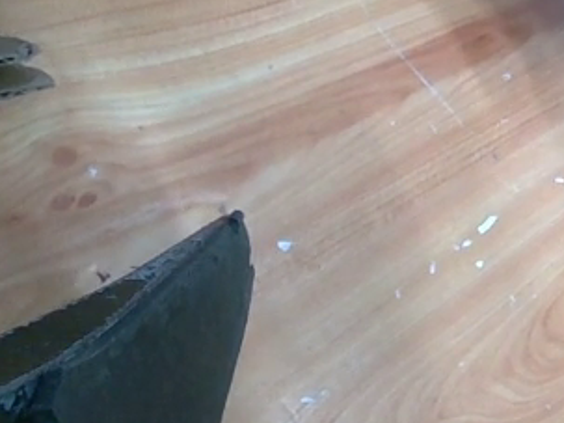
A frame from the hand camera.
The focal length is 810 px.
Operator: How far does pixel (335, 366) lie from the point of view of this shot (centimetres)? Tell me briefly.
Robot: Estimated at 21.9 cm.
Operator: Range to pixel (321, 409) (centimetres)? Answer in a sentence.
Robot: The camera is 21.5 cm from pixel (321, 409).
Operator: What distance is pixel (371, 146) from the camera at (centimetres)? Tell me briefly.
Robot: Looks like 23.7 cm.
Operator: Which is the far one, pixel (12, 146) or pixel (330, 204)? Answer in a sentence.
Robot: I'd go with pixel (330, 204).
